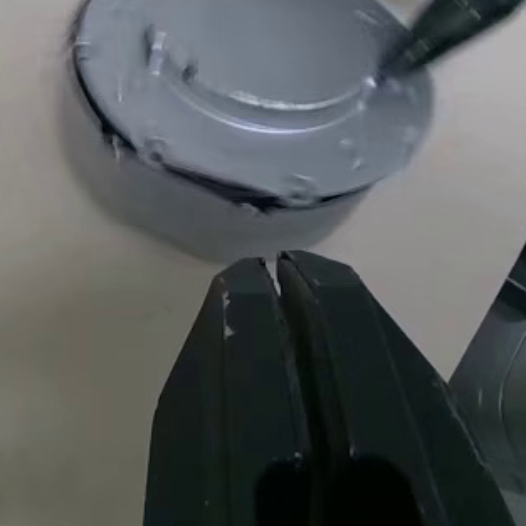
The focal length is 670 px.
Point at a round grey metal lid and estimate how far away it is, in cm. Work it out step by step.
Pixel: (229, 68)
Edges: (79, 18), (427, 123)
Span in the image = √((427 − 79)² + (123 − 18)²) = 363 px
Real span ≈ 9.2 cm
Depth = focal length × real span ÷ span in the image = 670 × 9.2 ÷ 363 = 17.0 cm
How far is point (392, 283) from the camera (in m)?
0.18
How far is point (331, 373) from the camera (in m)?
0.07
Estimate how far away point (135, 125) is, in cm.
15.1
